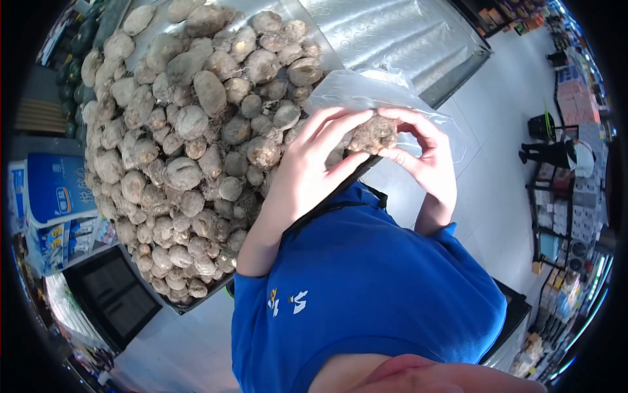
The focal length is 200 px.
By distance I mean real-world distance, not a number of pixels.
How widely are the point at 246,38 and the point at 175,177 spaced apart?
0.866ft

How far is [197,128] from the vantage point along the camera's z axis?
277mm

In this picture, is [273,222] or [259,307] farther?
[259,307]

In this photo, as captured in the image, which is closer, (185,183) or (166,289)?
(185,183)

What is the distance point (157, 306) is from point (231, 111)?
248.5cm

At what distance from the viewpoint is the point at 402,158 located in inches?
7.81

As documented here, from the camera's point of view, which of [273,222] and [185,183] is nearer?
[273,222]

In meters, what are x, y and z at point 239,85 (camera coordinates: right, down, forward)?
(-0.131, -0.176, 0.294)

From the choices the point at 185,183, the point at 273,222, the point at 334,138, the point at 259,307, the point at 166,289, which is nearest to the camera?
the point at 334,138

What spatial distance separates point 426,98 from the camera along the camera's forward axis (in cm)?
47.9

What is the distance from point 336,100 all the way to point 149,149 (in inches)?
13.07

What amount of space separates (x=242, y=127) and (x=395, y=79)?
1.092 feet

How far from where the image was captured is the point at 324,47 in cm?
30.7

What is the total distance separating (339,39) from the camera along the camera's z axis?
1.168 feet

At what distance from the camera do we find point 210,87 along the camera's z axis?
245 mm

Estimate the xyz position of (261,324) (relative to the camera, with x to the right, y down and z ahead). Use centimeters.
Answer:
(-7.3, 18.2, 21.6)

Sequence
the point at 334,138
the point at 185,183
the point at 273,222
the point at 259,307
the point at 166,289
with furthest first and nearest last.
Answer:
1. the point at 166,289
2. the point at 185,183
3. the point at 259,307
4. the point at 273,222
5. the point at 334,138

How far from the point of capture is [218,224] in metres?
0.34

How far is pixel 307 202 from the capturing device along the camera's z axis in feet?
0.68

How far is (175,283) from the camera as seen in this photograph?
0.41m

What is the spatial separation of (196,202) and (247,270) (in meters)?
0.15

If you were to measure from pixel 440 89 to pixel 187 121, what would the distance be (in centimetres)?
64.8

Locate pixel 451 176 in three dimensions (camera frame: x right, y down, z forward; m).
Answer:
(0.161, -0.015, 0.199)
